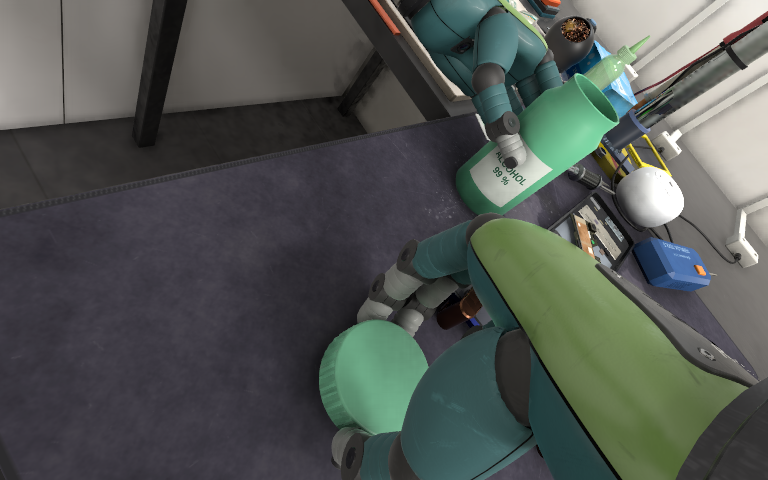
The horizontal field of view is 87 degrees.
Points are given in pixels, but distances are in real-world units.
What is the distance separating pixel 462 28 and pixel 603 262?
27.4 cm

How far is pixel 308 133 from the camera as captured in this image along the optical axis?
4.507ft

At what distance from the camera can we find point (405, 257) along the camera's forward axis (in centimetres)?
17.9

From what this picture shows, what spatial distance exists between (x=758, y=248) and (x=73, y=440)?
3.745 feet

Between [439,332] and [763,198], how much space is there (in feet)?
3.315

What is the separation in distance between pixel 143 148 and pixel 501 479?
1101 mm

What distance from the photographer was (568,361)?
80 millimetres

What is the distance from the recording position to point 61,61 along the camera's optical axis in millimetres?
812

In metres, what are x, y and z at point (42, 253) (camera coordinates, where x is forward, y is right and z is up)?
(0.161, -0.135, -0.005)

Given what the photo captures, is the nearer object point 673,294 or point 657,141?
point 673,294

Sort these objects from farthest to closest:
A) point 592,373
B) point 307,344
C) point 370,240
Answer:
point 370,240, point 307,344, point 592,373

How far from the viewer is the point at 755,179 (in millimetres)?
880

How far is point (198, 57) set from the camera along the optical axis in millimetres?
1003

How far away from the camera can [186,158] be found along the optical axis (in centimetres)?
107.7

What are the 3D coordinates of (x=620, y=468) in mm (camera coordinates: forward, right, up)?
(65, 38, -36)

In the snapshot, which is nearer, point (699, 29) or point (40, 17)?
point (40, 17)

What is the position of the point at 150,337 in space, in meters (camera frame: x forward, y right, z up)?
(0.168, -0.096, -0.040)

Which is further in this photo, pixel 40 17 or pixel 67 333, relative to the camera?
pixel 40 17

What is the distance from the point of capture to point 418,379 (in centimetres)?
18.9

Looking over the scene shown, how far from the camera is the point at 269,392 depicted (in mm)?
183

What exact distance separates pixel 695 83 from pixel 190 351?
592 millimetres

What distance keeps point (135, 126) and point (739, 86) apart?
1.346m

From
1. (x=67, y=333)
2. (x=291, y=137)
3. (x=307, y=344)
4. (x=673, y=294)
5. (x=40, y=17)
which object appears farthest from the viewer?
(x=291, y=137)
